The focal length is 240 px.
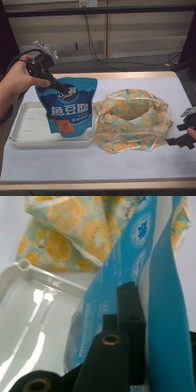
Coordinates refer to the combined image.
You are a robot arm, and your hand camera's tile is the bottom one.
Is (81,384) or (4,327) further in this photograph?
(4,327)

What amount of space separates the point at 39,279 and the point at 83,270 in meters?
0.066

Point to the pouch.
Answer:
[155, 282]

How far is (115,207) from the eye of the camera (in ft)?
1.309

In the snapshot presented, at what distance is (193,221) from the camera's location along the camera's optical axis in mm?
424

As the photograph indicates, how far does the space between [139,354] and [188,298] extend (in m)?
0.324

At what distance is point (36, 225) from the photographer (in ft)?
1.147

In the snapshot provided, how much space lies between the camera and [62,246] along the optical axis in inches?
13.93

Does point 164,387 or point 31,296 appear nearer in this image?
point 164,387

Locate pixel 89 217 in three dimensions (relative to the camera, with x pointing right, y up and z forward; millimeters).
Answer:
(-10, 93, 284)

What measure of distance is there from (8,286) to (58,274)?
0.072 meters

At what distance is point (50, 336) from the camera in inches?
12.80

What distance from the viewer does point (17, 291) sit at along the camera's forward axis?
1.100 ft

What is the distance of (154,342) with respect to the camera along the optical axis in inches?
3.01

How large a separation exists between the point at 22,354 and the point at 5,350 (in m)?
0.021

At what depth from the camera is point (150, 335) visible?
0.261 ft

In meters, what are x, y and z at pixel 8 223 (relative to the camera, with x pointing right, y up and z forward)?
(-0.137, 0.108, 0.366)

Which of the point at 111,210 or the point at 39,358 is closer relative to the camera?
the point at 39,358
